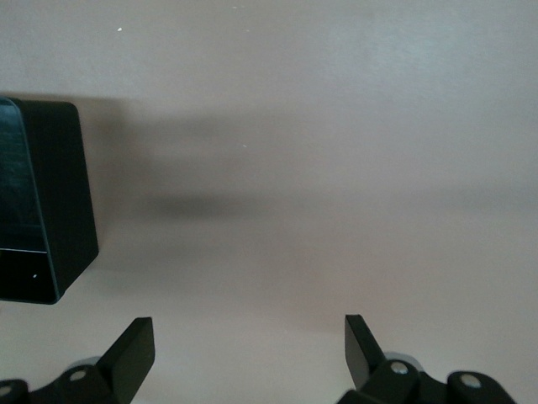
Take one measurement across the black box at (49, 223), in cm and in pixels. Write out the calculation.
True size ≈ 23.2 cm
Edges: (49, 102), (49, 303)
Size in the image = 303 - 102 = 201 px
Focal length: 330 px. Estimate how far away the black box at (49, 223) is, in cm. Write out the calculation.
Depth = focal length * true size / size in the image = 330 * 23.2 / 201 = 38.1 cm
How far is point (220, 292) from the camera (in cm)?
48.1
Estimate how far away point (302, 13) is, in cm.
35.4
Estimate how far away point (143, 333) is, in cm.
13.8
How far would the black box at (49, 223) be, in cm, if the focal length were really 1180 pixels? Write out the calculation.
Depth = focal length * true size / size in the image = 1180 * 23.2 / 201 = 136.2 cm
